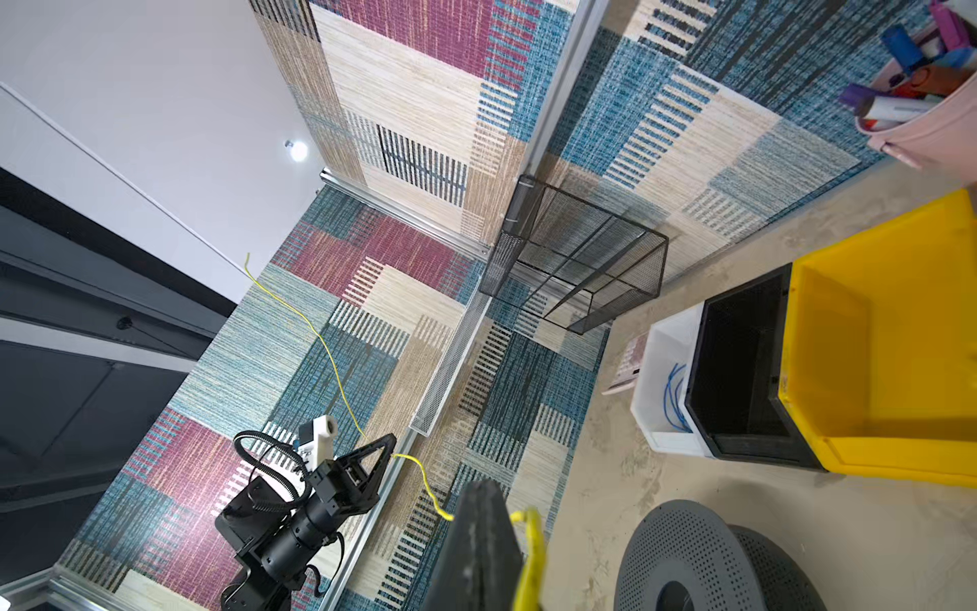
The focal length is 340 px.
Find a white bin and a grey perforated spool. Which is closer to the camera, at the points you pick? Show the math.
White bin: at (673, 334), depth ≈ 55.4 cm
Grey perforated spool: at (683, 546), depth ≈ 35.1 cm
Depths: 35.1 < 55.4
Closer to the camera: grey perforated spool
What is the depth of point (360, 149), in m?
0.864
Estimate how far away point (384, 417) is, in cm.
87.9
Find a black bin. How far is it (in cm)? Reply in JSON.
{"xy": [744, 423], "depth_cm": 41.3}
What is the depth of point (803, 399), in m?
0.297
